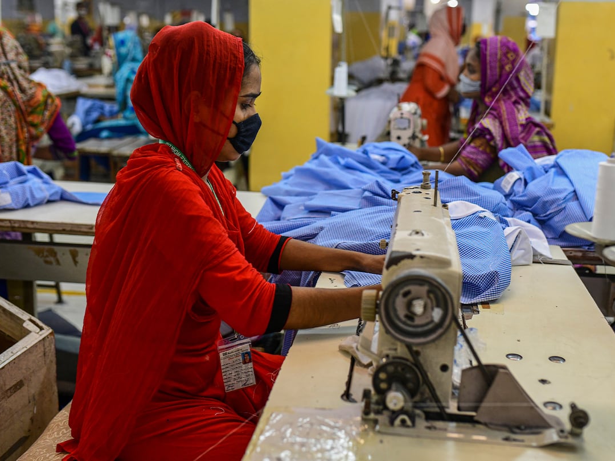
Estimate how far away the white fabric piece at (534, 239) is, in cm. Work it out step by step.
Edges: (514, 217), (550, 258)
Real span ≈ 16.3 cm
Apparent span = √((550 - 514)² + (258 - 217)²) = 55 px
Focal length ≈ 700 px
Distance = focal length × real span / apparent span = 700 × 16.3 / 55 = 207.5 cm
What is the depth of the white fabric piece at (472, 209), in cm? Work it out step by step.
Edges: (449, 214), (493, 214)
Real span ≈ 13.3 cm
Apparent span = 493 - 449 = 44 px
Distance = focal length × real span / apparent span = 700 × 13.3 / 44 = 211.6 cm
